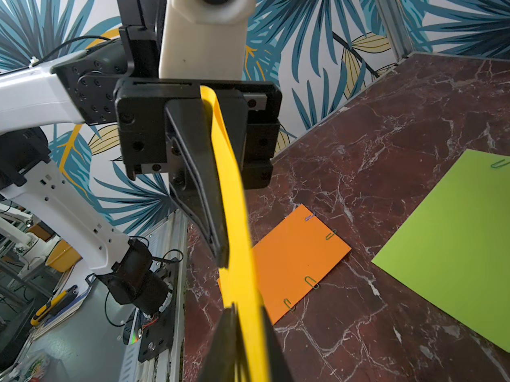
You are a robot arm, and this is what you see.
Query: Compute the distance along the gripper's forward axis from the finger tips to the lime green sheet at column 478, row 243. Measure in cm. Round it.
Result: ~17cm
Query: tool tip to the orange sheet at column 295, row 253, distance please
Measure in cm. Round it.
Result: ~37cm
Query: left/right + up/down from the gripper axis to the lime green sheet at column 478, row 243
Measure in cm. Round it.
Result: Right: 26cm and down: 12cm
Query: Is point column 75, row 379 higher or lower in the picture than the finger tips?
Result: Lower
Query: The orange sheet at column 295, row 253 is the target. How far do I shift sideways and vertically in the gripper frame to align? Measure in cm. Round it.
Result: Right: 9cm and down: 23cm
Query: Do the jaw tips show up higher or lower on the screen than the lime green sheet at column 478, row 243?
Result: Lower
